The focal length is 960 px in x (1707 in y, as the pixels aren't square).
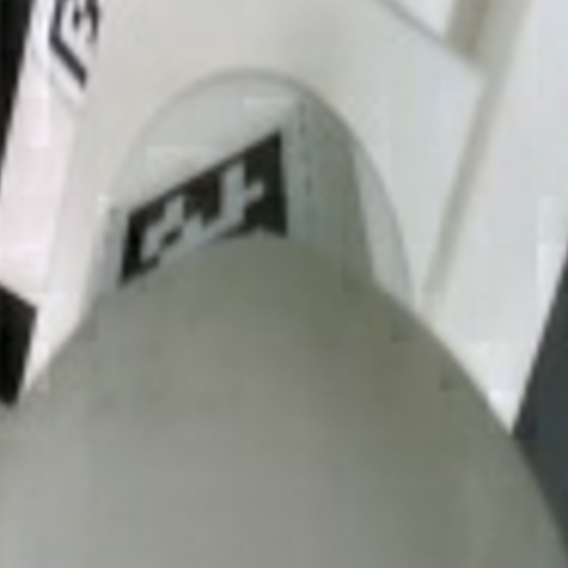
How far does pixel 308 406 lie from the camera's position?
71mm

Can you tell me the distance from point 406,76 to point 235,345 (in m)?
0.080

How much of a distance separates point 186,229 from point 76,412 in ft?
0.135

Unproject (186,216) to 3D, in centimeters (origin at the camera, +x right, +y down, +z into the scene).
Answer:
(-1.2, -0.5, 11.5)

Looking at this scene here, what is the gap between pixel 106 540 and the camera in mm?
67

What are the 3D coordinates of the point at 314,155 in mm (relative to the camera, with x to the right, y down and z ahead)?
(4, -9, 116)

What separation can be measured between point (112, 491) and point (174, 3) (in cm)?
8.1

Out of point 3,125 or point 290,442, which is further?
point 3,125

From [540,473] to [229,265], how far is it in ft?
0.560

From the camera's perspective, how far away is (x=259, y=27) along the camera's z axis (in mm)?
144

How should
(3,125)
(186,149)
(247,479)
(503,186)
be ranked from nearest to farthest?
1. (247,479)
2. (186,149)
3. (503,186)
4. (3,125)

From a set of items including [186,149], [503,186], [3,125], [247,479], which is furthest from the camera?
[3,125]

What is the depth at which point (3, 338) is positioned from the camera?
0.716ft

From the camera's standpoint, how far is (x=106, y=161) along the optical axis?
14.7 cm

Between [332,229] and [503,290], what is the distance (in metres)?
0.093

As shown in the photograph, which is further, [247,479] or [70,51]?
[70,51]

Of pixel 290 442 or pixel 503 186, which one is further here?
pixel 503 186

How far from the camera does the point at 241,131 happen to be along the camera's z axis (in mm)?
123

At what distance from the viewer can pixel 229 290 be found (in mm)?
78

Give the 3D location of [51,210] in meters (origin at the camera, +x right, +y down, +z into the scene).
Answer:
(-0.049, -0.009, 0.200)

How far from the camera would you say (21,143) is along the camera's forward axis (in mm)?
199

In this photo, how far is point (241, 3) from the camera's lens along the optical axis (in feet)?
0.469

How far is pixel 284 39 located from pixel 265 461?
0.080 meters
